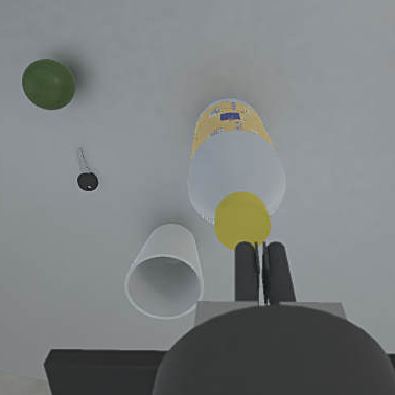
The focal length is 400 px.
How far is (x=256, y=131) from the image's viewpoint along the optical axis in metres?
0.282

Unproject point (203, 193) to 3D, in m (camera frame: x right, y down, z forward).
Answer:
(0.004, -0.002, 0.248)

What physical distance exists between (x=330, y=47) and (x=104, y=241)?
298 millimetres

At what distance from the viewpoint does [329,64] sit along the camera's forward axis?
14.21 inches

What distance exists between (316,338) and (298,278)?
0.392 m

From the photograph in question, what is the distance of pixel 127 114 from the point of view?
0.387 meters

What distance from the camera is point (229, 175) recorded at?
0.236 metres

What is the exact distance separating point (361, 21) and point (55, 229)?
36.0 centimetres

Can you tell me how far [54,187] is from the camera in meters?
0.420

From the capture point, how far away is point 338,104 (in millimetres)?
375

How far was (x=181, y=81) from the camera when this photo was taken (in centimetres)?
37.2

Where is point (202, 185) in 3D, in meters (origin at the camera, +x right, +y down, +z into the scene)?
(0.003, -0.007, 0.249)

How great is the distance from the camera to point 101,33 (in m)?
0.359
